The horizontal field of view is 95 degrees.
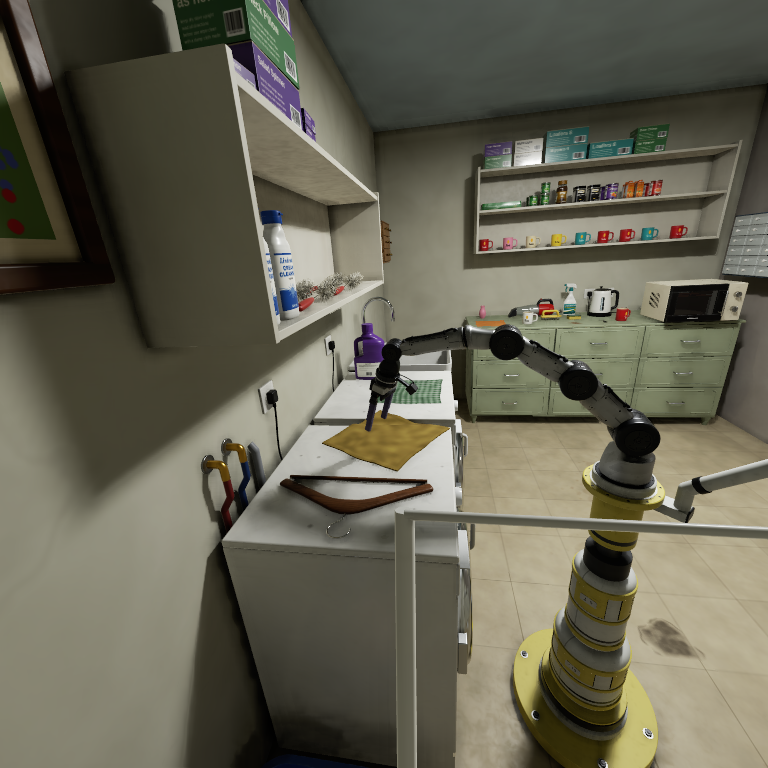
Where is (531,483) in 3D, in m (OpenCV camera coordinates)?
(0.963, 0.650, 2.295)

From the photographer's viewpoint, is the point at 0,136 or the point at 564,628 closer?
the point at 0,136

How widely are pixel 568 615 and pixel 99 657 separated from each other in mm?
1166

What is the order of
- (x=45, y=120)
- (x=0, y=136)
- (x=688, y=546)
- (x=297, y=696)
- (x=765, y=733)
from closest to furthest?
(x=0, y=136)
(x=45, y=120)
(x=297, y=696)
(x=765, y=733)
(x=688, y=546)

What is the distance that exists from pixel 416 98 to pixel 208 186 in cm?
250.3

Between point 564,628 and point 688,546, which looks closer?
point 564,628

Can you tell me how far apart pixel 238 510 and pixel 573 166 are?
3337 millimetres

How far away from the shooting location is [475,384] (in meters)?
2.976

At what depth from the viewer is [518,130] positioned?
111.16 inches

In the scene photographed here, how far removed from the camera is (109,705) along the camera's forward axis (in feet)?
1.909

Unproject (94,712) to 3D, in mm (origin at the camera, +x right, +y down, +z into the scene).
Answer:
(-459, 520, 557)

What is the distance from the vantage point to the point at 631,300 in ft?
10.274

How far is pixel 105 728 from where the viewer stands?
0.575 metres

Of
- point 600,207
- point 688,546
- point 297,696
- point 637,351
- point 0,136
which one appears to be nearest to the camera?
point 0,136

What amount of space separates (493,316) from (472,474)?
157.0cm

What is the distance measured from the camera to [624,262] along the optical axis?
119.56 inches

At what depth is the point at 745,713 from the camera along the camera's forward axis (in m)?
1.132

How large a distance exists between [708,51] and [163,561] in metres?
3.492

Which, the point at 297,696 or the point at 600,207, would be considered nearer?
the point at 297,696

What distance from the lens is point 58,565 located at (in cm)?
50.6

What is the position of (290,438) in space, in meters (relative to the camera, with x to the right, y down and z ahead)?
(-0.343, 0.200, 1.290)

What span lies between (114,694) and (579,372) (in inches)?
42.21

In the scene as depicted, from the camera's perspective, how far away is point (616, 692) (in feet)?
3.402
